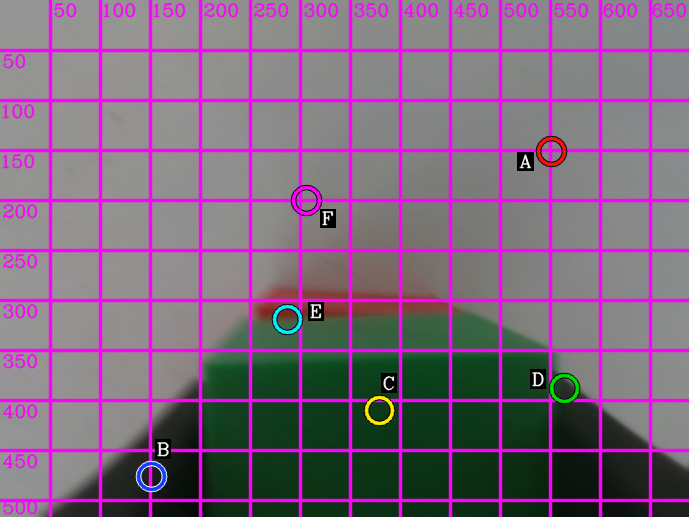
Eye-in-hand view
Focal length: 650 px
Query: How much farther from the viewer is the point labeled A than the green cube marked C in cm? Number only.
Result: 9.3
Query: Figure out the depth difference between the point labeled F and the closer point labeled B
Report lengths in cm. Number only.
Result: 9.7
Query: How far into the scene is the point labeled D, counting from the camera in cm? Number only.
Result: 10.4
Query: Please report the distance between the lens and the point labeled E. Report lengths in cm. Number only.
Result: 15.6
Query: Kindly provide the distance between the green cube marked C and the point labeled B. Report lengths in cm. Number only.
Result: 3.2
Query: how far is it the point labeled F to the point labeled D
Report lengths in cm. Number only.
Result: 9.7
